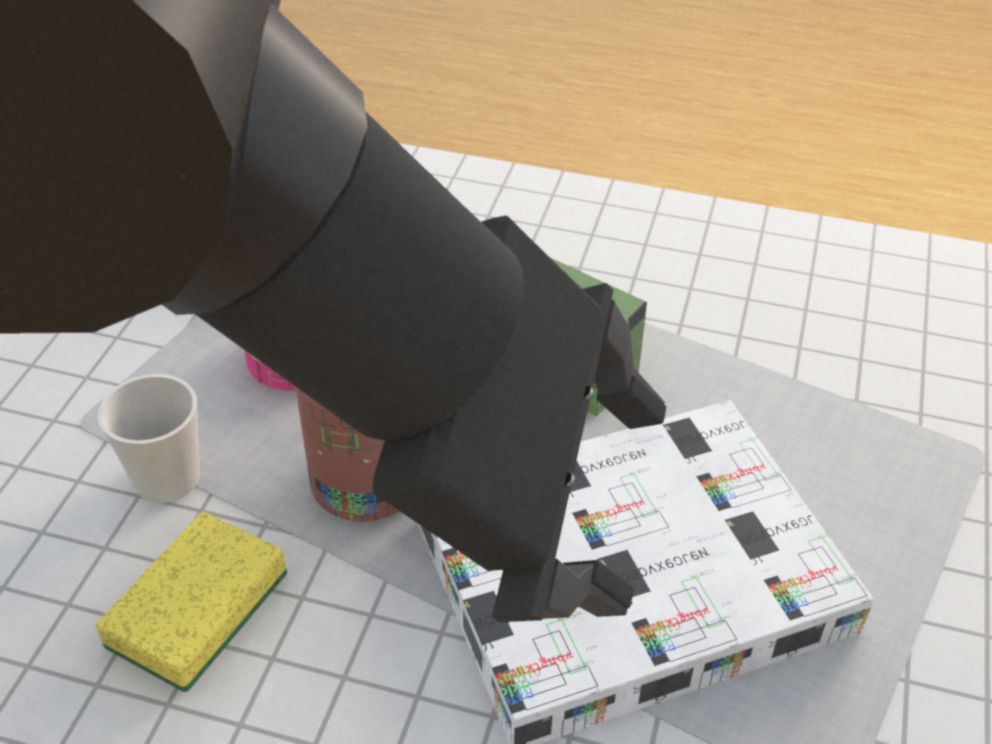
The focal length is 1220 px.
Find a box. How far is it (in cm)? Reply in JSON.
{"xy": [688, 568], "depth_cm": 82.8}
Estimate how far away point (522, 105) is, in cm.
256.5
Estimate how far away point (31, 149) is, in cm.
25.2
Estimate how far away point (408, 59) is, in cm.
269.8
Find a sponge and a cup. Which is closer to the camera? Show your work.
Sponge: pixel (192, 601), depth ≈ 82.4 cm
Cup: pixel (153, 417), depth ≈ 92.6 cm
Depths: 82.4 < 92.6
Closer to the camera: sponge
